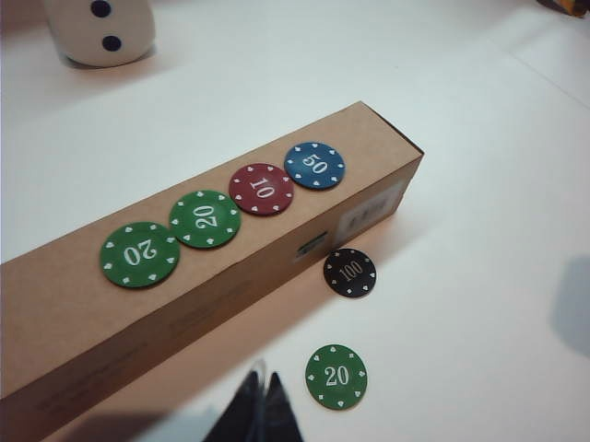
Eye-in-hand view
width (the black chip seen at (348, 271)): 0.038 m
